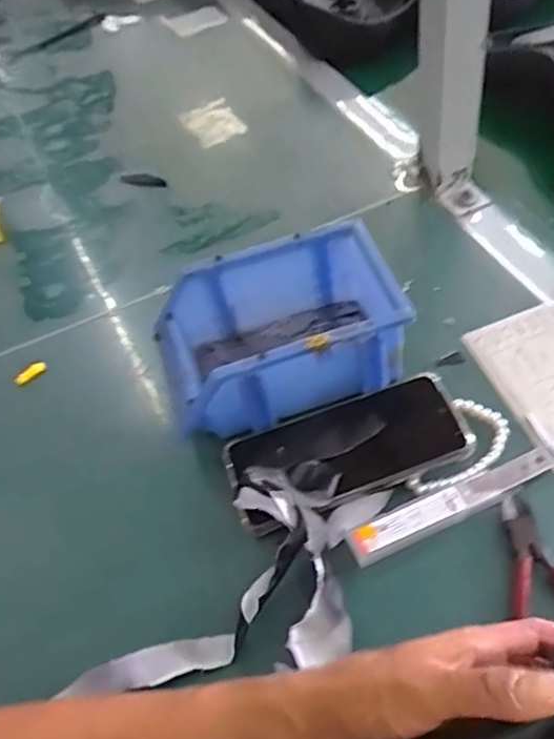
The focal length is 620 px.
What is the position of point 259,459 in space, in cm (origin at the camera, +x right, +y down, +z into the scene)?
(-1.1, 6.4, 43.0)

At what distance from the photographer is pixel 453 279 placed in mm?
560

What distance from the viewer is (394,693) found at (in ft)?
0.772

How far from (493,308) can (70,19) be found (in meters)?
1.009

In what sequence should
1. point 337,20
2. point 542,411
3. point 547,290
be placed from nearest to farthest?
point 542,411 < point 547,290 < point 337,20

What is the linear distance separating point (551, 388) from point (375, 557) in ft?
0.641

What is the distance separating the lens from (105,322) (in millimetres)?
592

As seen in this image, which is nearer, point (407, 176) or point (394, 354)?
point (394, 354)

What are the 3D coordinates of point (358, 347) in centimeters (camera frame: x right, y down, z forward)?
(5.8, -1.3, 43.5)

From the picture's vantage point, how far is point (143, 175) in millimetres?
759

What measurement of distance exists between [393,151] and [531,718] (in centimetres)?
60.3

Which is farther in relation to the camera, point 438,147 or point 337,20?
point 337,20

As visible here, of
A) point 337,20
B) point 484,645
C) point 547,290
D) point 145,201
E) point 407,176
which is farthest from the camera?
point 337,20

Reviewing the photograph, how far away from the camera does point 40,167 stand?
0.851 meters

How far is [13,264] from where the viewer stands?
68.8 cm

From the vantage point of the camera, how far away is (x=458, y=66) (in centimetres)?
56.4

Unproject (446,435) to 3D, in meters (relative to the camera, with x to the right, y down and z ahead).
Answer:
(0.119, 0.047, 0.424)

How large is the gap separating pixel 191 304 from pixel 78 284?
170 millimetres

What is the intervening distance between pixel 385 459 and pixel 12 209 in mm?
557

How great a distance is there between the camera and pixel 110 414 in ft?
1.738

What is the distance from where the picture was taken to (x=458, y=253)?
581 mm

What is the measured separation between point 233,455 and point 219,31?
2.924 feet

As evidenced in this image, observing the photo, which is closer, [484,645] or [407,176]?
[484,645]
